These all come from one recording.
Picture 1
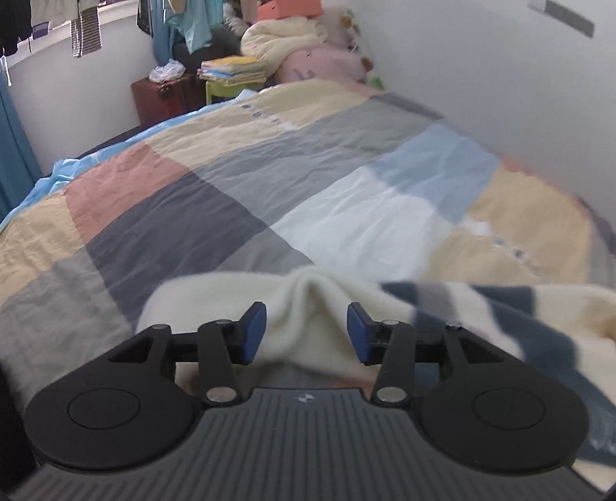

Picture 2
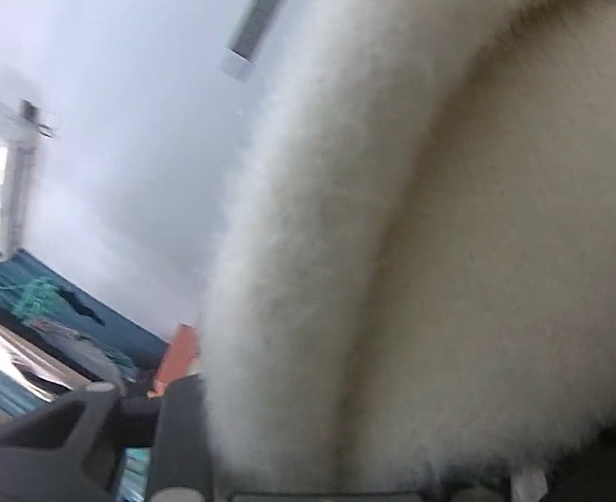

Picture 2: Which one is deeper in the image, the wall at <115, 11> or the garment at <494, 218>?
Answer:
wall
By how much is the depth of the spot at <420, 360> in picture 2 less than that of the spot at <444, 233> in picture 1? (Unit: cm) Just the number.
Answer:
26.7
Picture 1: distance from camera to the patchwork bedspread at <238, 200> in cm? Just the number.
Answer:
35.3
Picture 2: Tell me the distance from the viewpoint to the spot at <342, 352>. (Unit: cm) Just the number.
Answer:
6.8
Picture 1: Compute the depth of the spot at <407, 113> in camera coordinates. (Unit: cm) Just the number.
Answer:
58.4
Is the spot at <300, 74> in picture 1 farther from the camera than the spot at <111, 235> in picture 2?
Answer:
no
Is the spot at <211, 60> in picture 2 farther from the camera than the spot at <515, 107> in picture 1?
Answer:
yes
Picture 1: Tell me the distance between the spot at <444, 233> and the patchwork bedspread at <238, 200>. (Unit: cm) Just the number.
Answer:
26.1
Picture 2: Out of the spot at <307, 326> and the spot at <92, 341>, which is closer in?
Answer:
spot at <307, 326>
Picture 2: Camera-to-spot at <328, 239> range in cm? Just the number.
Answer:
6.4
